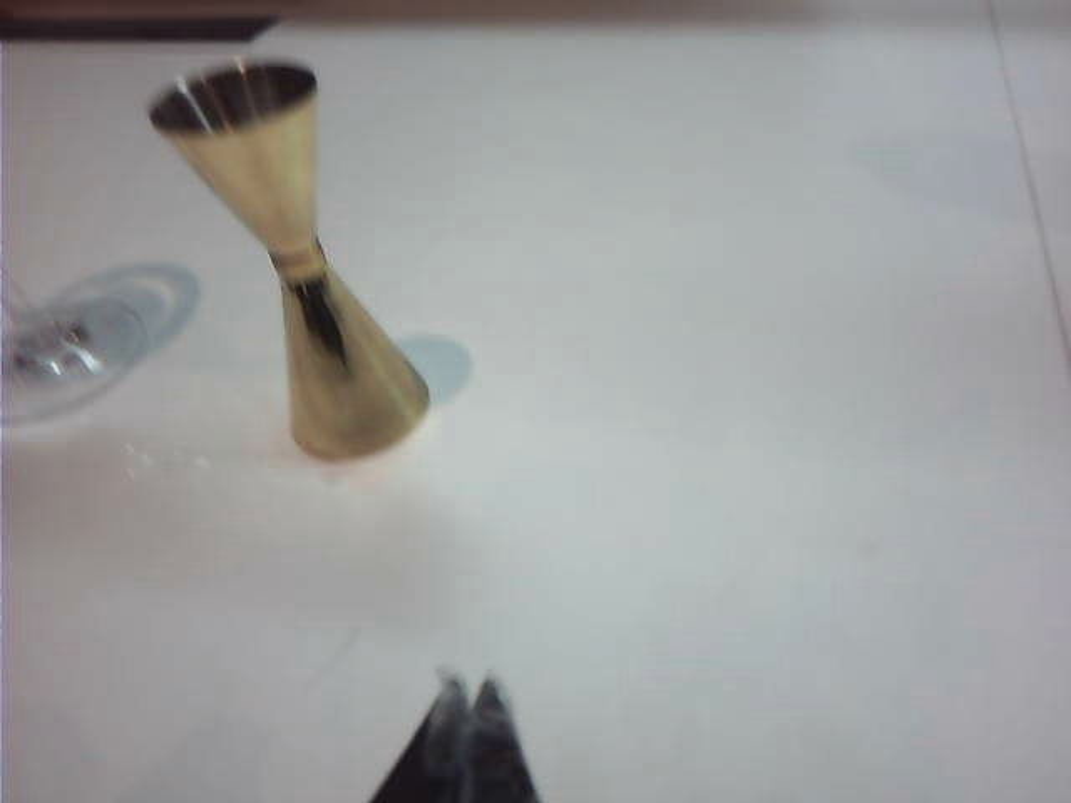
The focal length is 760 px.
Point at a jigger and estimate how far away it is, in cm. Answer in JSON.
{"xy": [240, 121], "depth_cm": 19.0}
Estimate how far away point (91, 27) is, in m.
0.659
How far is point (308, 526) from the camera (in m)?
0.252
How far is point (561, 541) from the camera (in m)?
0.238
